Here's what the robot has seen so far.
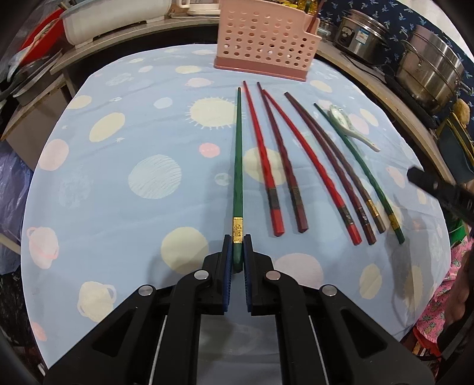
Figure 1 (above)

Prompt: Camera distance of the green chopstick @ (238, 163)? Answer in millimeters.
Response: 165

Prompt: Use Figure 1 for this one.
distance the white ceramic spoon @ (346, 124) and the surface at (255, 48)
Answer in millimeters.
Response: 202

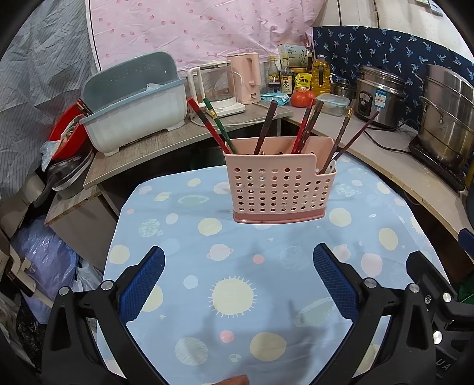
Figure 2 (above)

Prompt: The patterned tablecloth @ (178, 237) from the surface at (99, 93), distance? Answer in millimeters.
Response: 717

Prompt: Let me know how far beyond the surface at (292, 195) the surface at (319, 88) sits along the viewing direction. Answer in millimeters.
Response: 479

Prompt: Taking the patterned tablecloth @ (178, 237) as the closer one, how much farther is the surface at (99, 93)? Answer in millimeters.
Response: 184

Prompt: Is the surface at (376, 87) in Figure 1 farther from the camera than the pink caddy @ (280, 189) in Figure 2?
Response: Yes

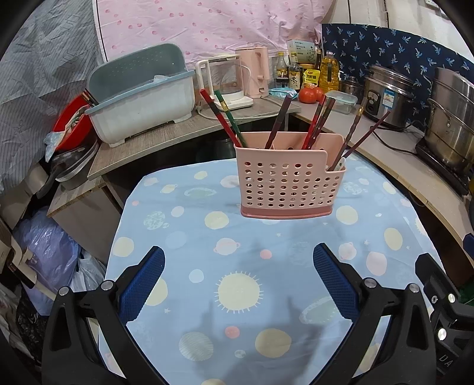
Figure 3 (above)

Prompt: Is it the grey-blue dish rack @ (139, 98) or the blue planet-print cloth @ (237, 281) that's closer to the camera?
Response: blue planet-print cloth

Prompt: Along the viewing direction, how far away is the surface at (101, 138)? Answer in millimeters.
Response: 498

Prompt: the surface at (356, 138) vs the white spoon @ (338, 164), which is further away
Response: surface at (356, 138)

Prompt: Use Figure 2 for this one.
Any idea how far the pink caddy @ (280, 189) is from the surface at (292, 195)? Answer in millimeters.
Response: 26

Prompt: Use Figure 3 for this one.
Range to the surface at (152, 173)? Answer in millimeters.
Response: 506

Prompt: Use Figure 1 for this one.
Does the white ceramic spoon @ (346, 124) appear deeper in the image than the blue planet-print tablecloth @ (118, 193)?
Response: Yes

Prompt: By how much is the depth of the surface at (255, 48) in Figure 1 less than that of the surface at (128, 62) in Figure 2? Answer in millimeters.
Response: 222

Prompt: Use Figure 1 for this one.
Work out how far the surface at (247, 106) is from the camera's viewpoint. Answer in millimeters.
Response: 218

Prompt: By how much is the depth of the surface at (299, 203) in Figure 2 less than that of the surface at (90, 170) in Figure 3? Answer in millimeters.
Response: 143

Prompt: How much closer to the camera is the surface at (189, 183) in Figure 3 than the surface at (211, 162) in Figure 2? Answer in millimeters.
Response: 356

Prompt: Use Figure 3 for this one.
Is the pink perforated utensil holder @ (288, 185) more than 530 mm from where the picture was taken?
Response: No

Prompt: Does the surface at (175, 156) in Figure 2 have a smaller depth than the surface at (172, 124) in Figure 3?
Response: No

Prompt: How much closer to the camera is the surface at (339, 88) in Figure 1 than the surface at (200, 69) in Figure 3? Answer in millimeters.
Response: 241

